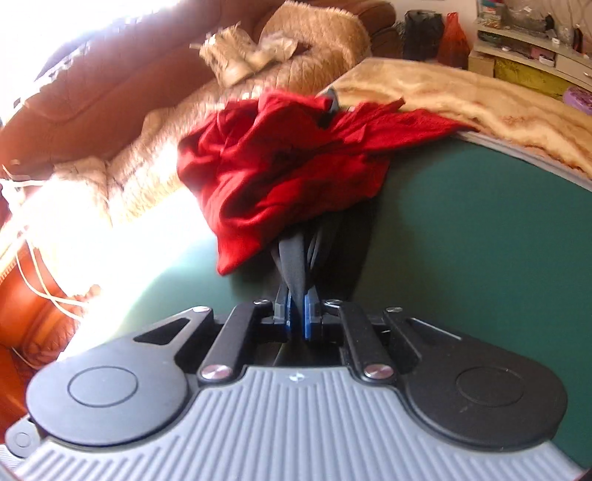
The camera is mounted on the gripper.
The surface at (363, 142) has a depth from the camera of twenty-six centimetres.
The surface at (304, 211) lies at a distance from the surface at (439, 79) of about forty-two centimetres.
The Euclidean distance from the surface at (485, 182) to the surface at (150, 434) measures thirty centimetres.
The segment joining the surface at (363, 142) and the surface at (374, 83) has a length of twenty-five centimetres.
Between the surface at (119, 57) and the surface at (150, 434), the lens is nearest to the surface at (150, 434).
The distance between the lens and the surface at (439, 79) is forty centimetres.
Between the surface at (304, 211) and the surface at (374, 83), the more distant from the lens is the surface at (374, 83).
